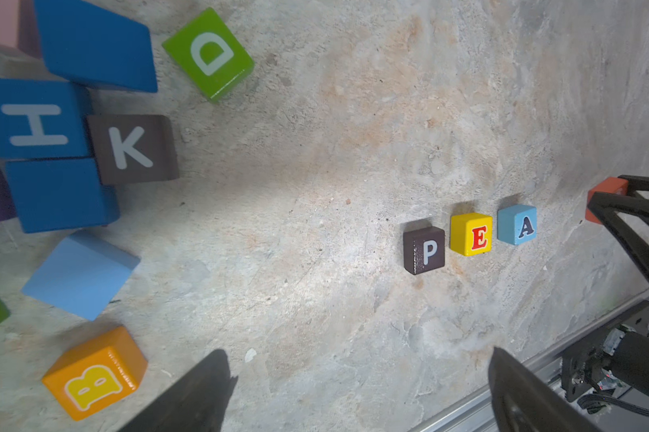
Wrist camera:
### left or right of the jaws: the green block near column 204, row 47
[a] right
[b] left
b

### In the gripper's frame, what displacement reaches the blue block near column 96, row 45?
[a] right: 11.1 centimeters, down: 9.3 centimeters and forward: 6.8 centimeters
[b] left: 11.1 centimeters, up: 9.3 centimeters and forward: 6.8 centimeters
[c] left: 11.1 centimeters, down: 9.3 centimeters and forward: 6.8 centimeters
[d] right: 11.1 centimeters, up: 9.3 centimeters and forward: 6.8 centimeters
b

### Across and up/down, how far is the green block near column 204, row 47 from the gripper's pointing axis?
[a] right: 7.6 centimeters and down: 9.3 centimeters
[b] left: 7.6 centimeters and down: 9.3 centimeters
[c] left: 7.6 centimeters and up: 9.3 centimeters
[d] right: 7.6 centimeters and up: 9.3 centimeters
c

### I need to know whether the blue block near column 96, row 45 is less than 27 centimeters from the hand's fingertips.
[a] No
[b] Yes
b

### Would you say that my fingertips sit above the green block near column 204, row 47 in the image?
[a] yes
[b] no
b

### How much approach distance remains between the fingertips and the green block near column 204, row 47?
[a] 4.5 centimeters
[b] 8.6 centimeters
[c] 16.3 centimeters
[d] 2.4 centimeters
b

